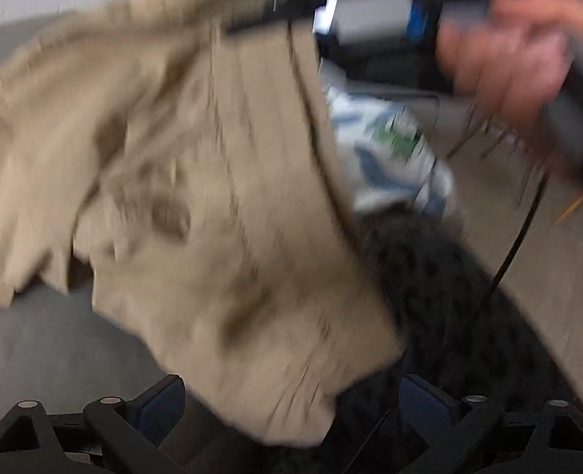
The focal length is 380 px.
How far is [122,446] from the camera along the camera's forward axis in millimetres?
66

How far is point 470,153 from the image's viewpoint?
206.2 cm

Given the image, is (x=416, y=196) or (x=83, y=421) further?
(x=416, y=196)

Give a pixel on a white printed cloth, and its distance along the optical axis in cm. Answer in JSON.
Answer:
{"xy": [389, 154], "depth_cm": 40.0}

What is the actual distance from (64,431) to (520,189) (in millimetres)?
2231

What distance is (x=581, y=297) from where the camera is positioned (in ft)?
4.172

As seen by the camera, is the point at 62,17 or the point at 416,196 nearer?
the point at 416,196

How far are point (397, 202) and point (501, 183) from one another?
182.0 cm

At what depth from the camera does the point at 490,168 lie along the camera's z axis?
76.97 inches

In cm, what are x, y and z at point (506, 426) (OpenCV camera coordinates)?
(5.4, 4.5, 7.4)

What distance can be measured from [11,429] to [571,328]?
5.216 feet

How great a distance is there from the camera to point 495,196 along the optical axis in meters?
1.703

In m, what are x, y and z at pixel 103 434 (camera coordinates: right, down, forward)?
(-0.042, 0.042, 0.069)

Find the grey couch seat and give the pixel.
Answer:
(9,363)

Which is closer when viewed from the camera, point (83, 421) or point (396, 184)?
point (83, 421)

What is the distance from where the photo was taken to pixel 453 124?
2.301 m

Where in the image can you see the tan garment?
(169, 195)

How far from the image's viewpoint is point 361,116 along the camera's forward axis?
1.452ft

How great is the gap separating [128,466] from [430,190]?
0.375m

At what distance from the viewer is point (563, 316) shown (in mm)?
1180
